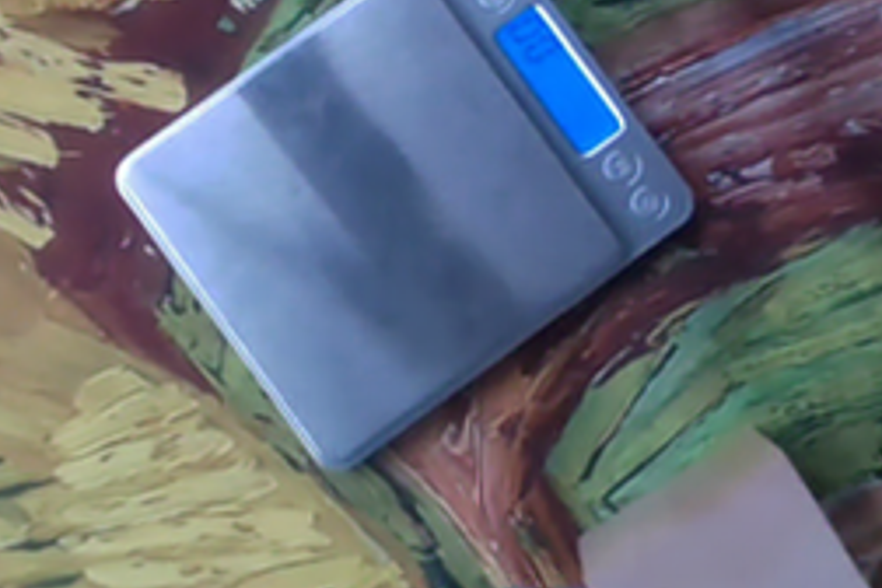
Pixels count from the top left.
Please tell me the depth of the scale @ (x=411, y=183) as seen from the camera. Roughly 43.0 cm.
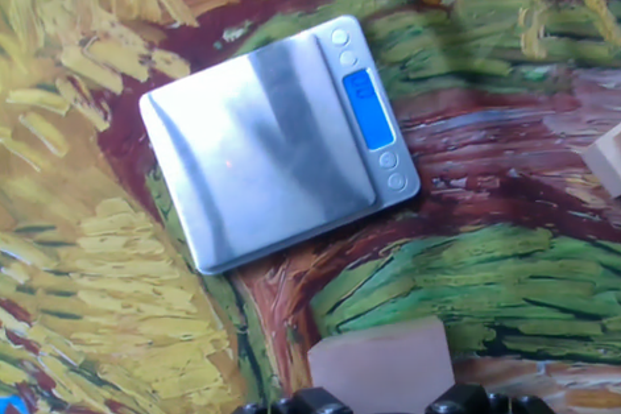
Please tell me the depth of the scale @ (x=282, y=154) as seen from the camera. Roughly 31.5 cm.
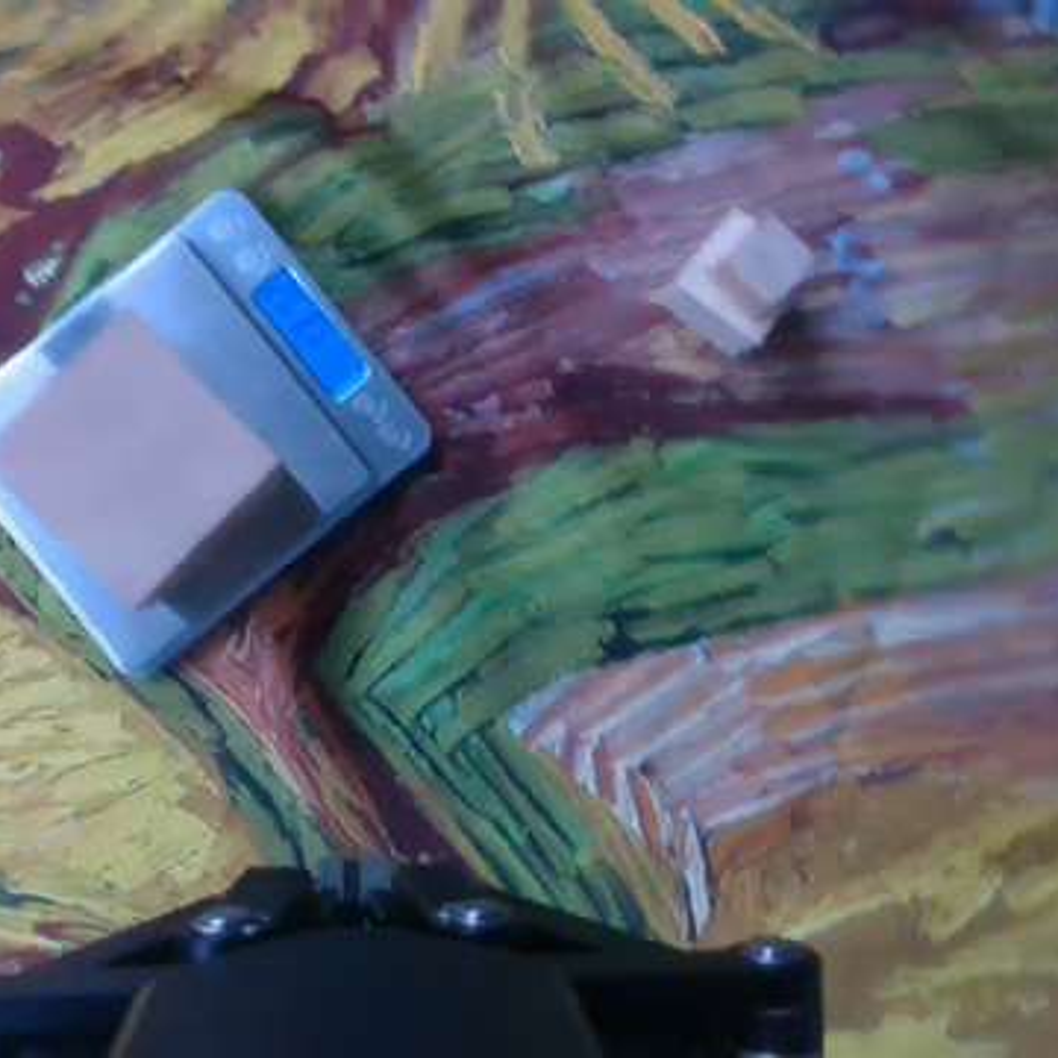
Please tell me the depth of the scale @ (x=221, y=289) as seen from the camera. Roughly 42.1 cm.
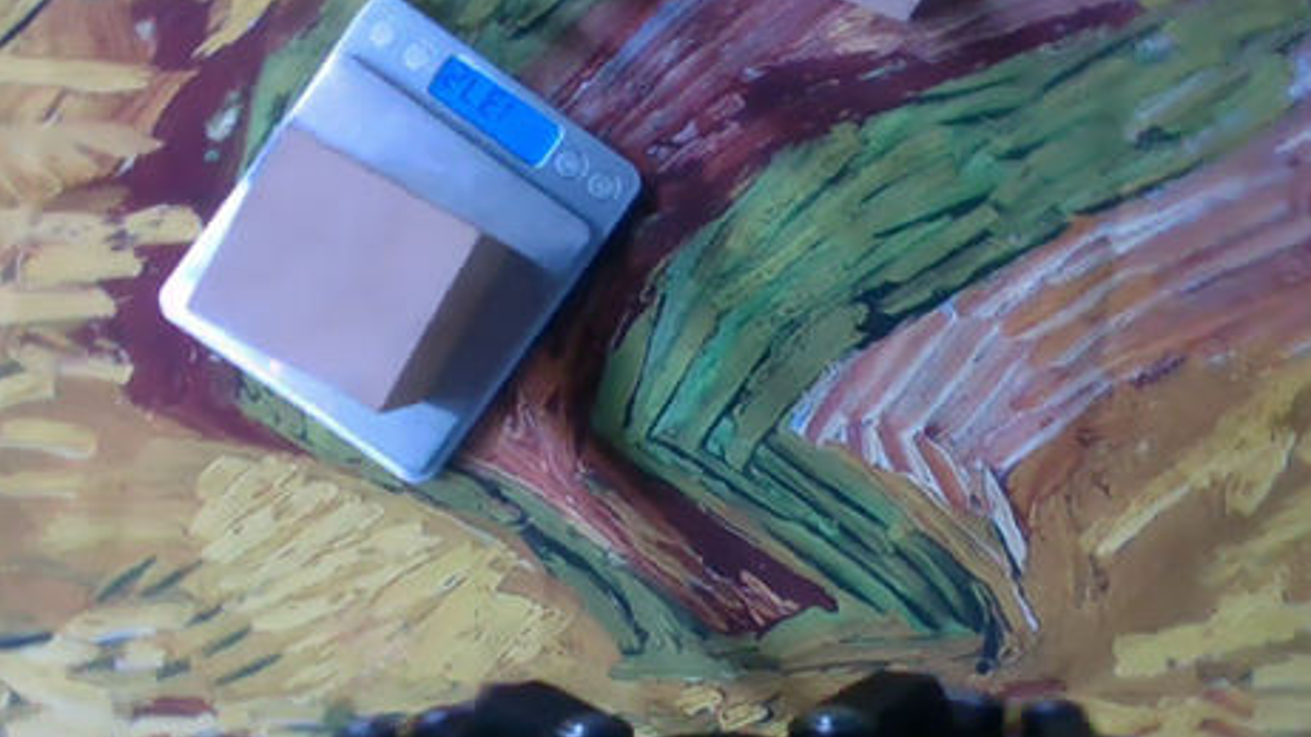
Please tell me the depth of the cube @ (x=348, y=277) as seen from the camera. Roughly 34.9 cm.
